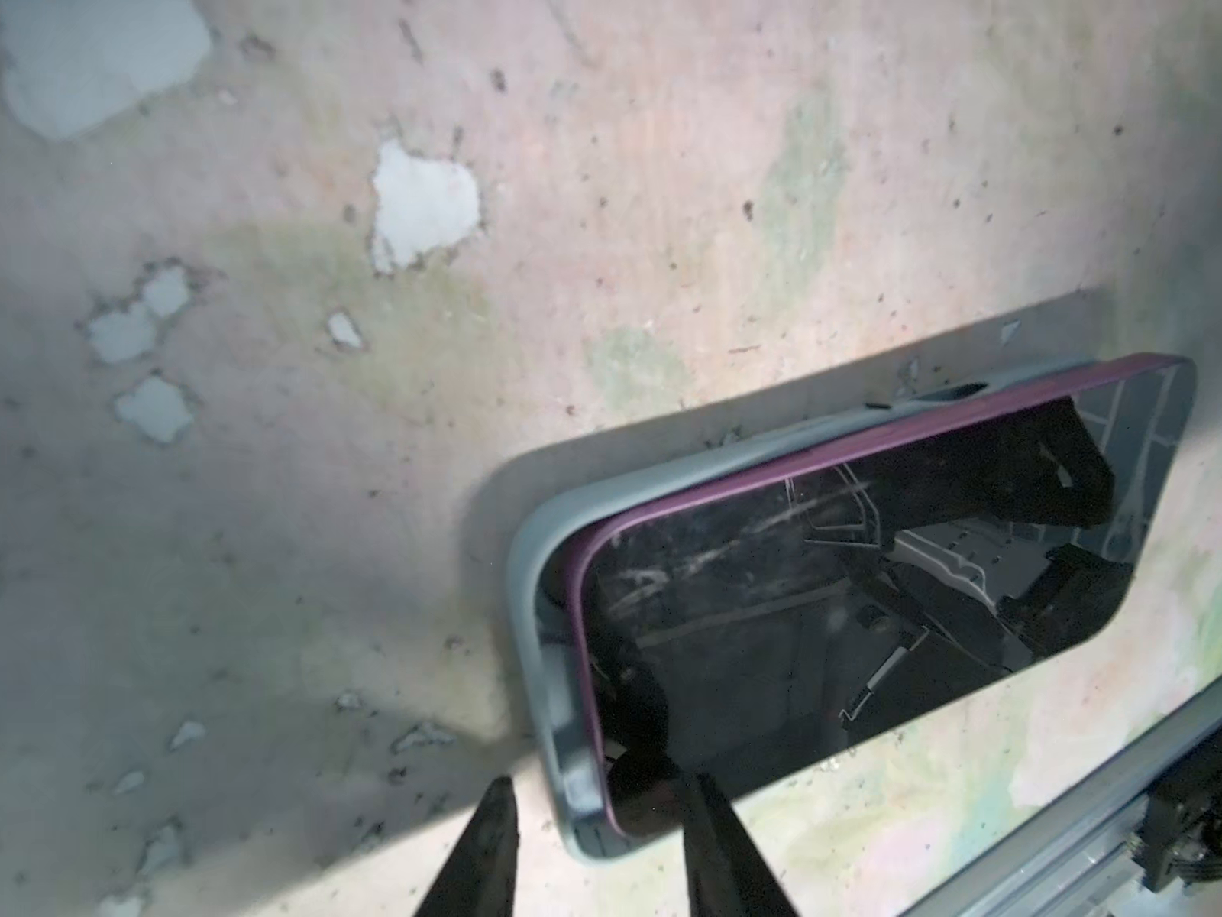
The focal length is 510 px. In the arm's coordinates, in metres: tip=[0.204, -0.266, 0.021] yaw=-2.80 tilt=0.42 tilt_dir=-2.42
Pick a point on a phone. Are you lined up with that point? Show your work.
Phone: at (836, 594)
Spot straight below the gripper: (592, 799)
Offset right in the image: about 0.050 m
Offset up in the image: about 0.031 m
Image right, in the arm's axes = (cos(yaw), sin(yaw)) = (cos(-2.80), sin(-2.80)) = (-0.942, -0.335)
Image up, in the arm's axes = (-sin(yaw), cos(yaw)) = (0.335, -0.942)
Move = offset right * image right + offset up * image up = 0.050 * (-0.942, -0.335) + 0.031 * (0.335, -0.942) = (-0.037, -0.046) m
Goal = tip + move = (0.204, -0.266) + (-0.037, -0.046) = (0.167, -0.312) m
Length of the move = sqrt((-0.037)^2 + (-0.046)^2) = 0.059 m
Lined up (within 0.02 m)? 0.059 >= 0.02, so no
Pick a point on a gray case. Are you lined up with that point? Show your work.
Gray case: at (547, 627)
Spot straight below the gripper: (592, 799)
Offset right in the image: about -0.008 m
Offset up in the image: about 0.035 m
Image right, in the arm's axes = (cos(yaw), sin(yaw)) = (cos(-2.80), sin(-2.80)) = (-0.942, -0.335)
Image up, in the arm's axes = (-sin(yaw), cos(yaw)) = (0.335, -0.942)
Move = offset right * image right + offset up * image up = -0.008 * (-0.942, -0.335) + 0.035 * (0.335, -0.942) = (0.019, -0.030) m
Goal = tip + move = (0.204, -0.266) + (0.019, -0.030) = (0.223, -0.296) m
Length of the move = sqrt(0.019^2 + (-0.030)^2) = 0.036 m
Lined up (within 0.02 m)? 0.036 >= 0.02, so no
